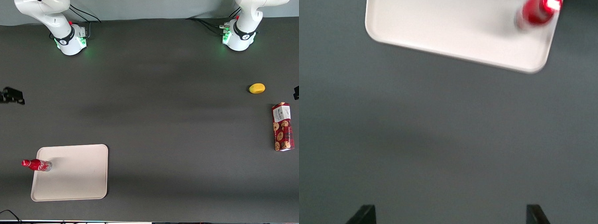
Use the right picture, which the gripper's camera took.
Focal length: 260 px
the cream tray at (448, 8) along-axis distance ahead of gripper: 37.4 cm
